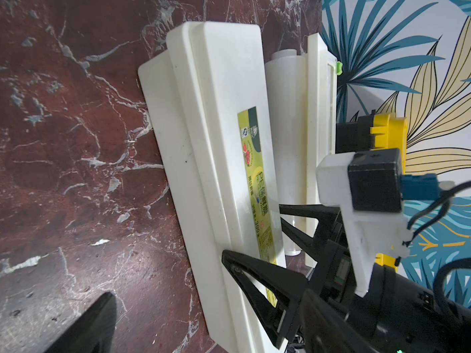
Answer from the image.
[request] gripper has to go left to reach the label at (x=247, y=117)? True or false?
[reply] false
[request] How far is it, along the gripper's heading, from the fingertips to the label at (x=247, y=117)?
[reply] 13.7 cm
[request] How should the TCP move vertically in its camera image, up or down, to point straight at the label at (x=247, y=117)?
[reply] up
